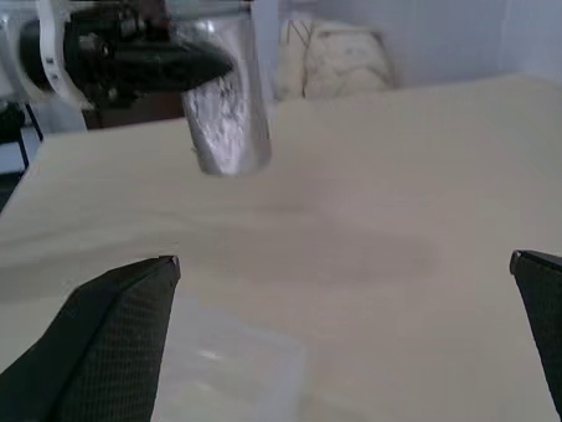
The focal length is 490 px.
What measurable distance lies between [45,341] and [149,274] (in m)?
0.023

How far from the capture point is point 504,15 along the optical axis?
92.2 centimetres

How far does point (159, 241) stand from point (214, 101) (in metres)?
0.161

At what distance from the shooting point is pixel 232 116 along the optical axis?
33.2cm

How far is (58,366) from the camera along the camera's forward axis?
0.062 meters

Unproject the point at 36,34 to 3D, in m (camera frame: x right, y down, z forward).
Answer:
(-0.149, -0.108, 0.314)

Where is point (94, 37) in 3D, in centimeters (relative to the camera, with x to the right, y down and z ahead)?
(-11.2, -10.5, 30.9)

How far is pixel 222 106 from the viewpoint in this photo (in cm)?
32.8

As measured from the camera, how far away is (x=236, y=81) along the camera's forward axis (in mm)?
323

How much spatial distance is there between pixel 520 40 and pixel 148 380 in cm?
99.2

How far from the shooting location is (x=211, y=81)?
0.317m

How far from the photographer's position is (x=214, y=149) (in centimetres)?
34.5

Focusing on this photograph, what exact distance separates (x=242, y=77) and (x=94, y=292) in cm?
26.5

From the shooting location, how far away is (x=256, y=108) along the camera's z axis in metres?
0.338

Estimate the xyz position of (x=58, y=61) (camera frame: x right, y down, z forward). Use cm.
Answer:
(-13.3, -9.0, 30.6)

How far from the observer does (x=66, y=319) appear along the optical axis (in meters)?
0.071
